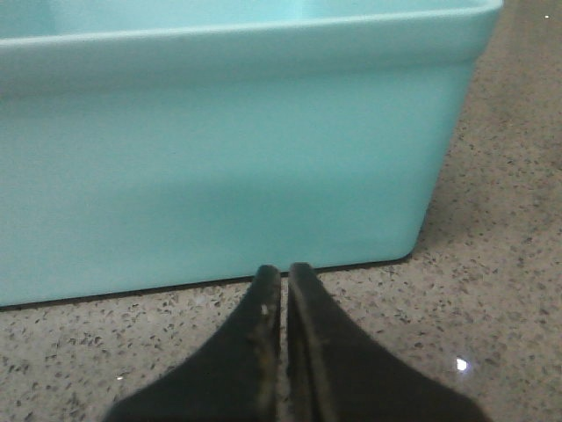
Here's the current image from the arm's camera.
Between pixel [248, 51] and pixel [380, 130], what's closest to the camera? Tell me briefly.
Going with pixel [248, 51].

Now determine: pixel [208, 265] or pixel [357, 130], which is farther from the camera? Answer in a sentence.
Pixel [208, 265] is the more distant one.

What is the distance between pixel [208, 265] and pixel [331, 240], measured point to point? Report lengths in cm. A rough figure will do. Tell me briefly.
Roughly 5 centimeters in a straight line.

